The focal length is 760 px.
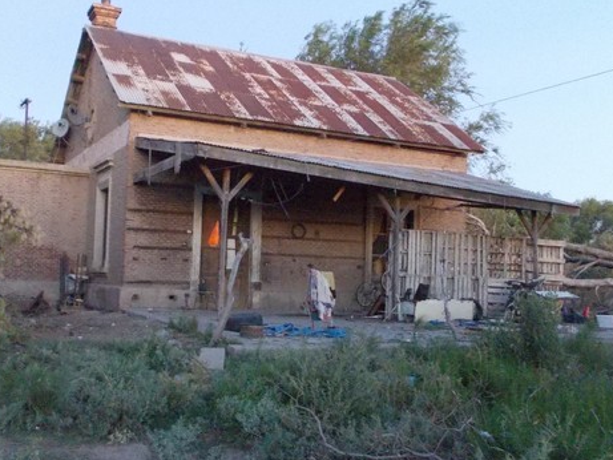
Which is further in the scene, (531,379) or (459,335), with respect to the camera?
(459,335)

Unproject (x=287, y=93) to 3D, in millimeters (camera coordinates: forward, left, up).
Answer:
(17539, 429, 3131)

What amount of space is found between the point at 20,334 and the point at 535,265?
9376 mm

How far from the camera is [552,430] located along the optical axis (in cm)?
466

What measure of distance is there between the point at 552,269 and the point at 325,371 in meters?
11.7

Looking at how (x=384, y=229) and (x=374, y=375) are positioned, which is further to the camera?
(x=384, y=229)

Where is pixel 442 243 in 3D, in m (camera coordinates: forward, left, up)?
(14.73, -2.61, -0.27)

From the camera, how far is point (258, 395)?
21.4 ft

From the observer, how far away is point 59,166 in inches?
652

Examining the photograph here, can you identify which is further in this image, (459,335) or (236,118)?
(236,118)

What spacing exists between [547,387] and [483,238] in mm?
9061

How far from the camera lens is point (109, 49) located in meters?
16.4

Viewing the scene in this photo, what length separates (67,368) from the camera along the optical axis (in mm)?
6990

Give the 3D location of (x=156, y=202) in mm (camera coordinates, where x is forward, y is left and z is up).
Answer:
(14755, 2915, 529)

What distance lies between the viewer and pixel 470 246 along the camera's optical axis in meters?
15.0

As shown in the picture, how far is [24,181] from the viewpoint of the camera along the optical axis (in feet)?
52.3

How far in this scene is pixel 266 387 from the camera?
658cm

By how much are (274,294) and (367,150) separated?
3.82m

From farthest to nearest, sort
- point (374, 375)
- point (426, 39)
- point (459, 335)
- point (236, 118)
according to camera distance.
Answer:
point (426, 39)
point (236, 118)
point (459, 335)
point (374, 375)

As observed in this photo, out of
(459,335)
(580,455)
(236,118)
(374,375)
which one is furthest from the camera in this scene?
(236,118)

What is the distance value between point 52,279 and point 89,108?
14.1 ft

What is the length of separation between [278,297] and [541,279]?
5380 millimetres

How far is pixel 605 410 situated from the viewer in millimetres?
5543
